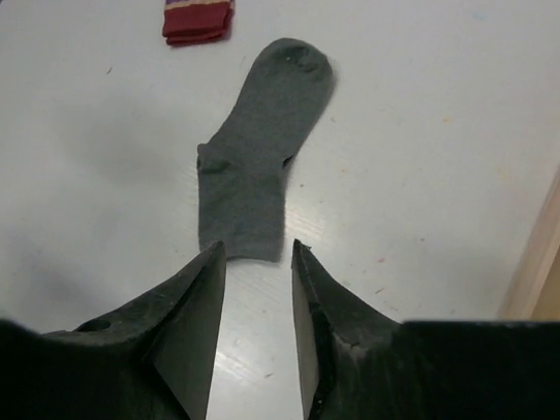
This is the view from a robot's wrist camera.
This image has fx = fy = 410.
What distance separates the point at [101, 4] from the camera? Roughly is fine.
Answer:
20 inches
What distance is the point at [24, 76] from the camera at? Roughly is fine.
Answer:
20 inches
Estimate how far from the lens the point at [255, 407] is. Roughly is fine.
Answer:
14 inches
What distance separates the point at [8, 254] from the camera? Roughly is fine.
Answer:
17 inches
Depth-wise, the point at [511, 372] or the point at [252, 199]: which comes first?
Answer:
the point at [511, 372]
Depth to the point at [256, 11], please. Roughly is fine.
Answer:
18 inches
What is the direct line distance between the point at [256, 11] and the point at [24, 76]? Roughly is fine.
Answer:
12 inches
Measure the straight-line distance from the point at [255, 407] to the point at [511, 372]. Roughly is fine.
Answer:
15 inches
